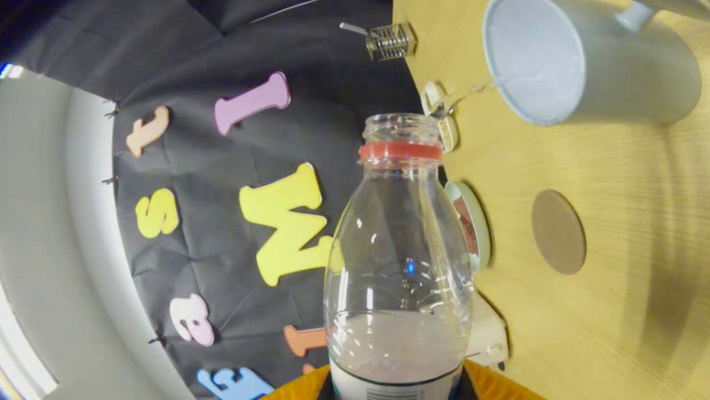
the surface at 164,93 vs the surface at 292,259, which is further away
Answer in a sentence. Comparing the surface at 292,259 and the surface at 164,93, the more distant object is the surface at 164,93.
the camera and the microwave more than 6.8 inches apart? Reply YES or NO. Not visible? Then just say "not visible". not visible
